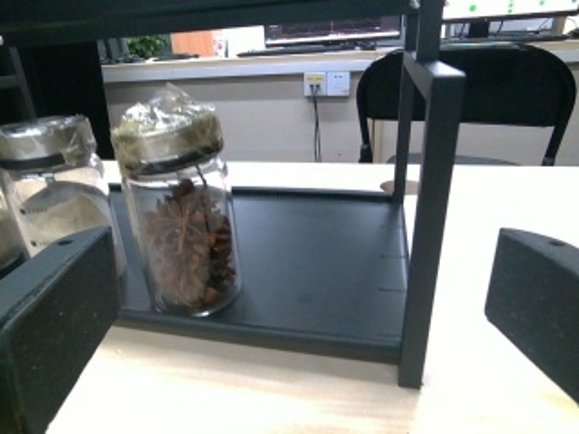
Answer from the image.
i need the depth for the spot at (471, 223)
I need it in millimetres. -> 392 mm
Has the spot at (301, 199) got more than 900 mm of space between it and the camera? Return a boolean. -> False
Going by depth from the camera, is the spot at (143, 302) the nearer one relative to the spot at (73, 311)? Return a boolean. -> False
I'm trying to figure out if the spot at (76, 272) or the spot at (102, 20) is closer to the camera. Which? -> The spot at (76, 272)
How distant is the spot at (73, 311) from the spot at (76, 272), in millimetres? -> 8 mm
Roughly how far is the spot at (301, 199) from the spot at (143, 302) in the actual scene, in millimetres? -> 216 mm
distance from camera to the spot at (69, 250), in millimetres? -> 79 mm
